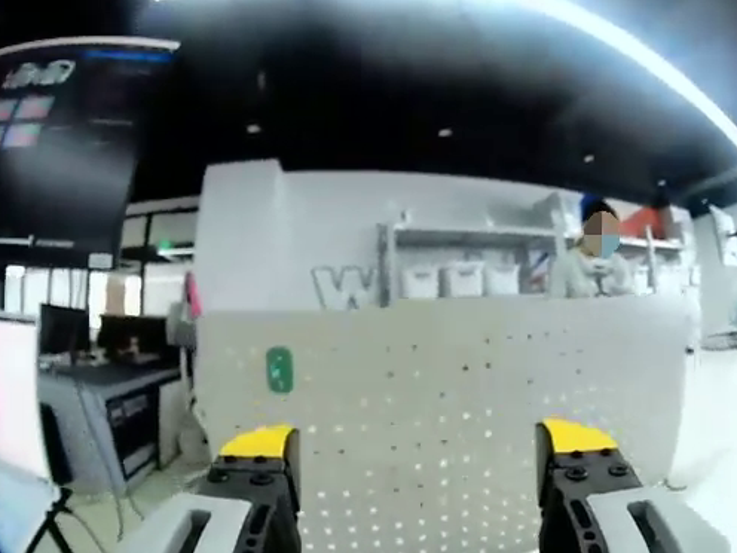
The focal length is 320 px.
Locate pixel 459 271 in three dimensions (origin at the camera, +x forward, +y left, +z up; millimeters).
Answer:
(2194, -649, 38)

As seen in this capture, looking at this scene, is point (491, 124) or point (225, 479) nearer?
point (225, 479)

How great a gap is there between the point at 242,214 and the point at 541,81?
8.884ft

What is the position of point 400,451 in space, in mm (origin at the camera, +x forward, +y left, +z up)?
(280, -27, -173)

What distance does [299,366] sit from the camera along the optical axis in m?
0.28

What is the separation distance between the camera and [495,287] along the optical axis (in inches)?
88.54

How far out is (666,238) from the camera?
9.940 ft

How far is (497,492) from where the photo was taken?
27.8 cm

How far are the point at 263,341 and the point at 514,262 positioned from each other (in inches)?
120.66

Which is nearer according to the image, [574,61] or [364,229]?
[574,61]

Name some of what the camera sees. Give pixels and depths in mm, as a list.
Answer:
- small green tag [278,369]: 283 mm

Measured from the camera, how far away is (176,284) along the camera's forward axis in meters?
3.19

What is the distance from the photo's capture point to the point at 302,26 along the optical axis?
1.47 meters

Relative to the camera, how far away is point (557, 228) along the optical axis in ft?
7.76

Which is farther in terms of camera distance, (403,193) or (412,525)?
(403,193)

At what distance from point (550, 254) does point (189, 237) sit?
4012 millimetres

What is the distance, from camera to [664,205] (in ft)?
10.33

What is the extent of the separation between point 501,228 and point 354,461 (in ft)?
7.99
